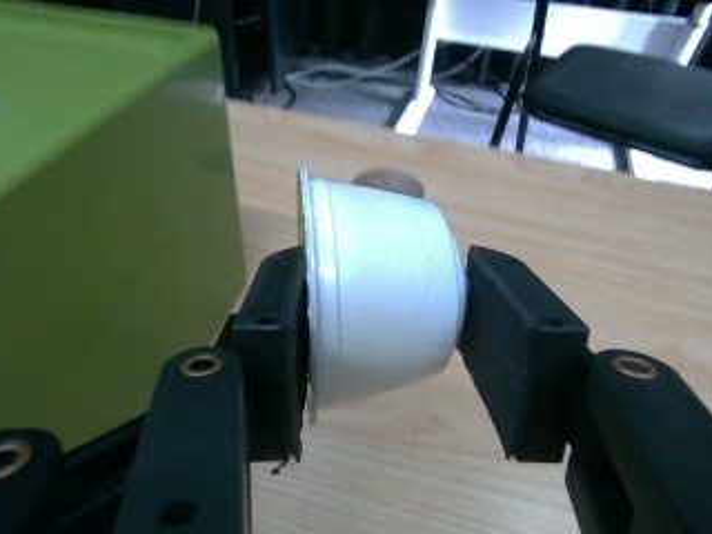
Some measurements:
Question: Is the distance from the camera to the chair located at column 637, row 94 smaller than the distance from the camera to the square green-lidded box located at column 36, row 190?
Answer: No

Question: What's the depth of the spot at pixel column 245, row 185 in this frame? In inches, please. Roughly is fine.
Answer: About 13 in

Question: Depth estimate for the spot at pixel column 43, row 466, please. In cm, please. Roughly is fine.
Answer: About 5 cm

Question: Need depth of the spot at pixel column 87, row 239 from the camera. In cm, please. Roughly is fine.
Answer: About 13 cm

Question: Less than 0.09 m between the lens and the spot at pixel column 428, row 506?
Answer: No

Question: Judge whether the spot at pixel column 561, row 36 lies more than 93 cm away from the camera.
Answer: Yes

